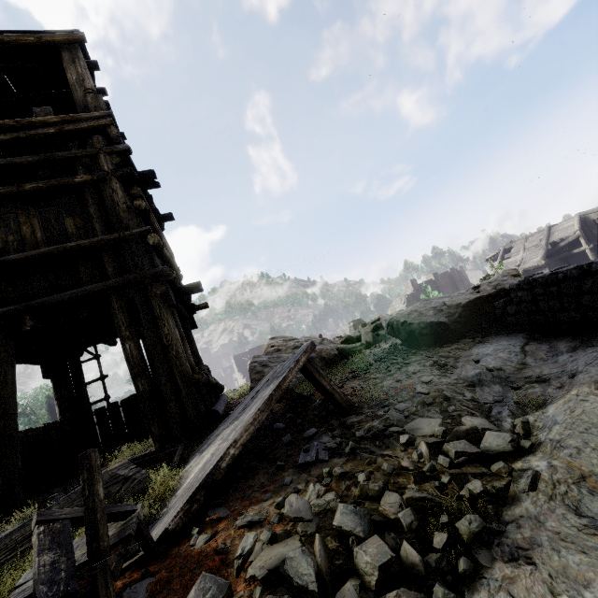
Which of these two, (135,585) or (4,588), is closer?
(135,585)

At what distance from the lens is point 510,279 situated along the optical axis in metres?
6.26

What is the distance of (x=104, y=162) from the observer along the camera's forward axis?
579 cm

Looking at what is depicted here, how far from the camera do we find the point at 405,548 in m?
1.32

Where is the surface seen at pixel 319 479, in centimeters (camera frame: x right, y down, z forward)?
(14, 130, 215)

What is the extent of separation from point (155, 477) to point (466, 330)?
5.26 metres

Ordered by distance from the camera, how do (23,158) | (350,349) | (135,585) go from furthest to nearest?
1. (350,349)
2. (23,158)
3. (135,585)

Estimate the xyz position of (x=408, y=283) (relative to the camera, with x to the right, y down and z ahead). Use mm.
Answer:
(15594, -2190, 42469)

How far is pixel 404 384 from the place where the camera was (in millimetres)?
3521

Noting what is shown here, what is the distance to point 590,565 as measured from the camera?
3.51 ft

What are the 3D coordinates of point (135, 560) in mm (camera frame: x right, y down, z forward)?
(-955, 1522, 1742)

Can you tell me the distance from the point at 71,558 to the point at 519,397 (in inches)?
138

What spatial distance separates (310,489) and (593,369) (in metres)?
2.54

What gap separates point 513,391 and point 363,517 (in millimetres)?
2375

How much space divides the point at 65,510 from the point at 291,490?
50.3 inches

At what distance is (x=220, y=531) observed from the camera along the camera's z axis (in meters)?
1.85

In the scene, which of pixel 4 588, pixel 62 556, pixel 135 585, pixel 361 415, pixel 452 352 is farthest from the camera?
pixel 452 352

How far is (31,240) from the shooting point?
207 inches

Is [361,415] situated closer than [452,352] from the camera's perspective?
Yes

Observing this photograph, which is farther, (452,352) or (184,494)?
(452,352)

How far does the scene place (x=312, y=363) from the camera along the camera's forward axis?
334 cm

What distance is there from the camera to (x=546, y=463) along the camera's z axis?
175 centimetres

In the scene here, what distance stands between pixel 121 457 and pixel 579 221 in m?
38.3
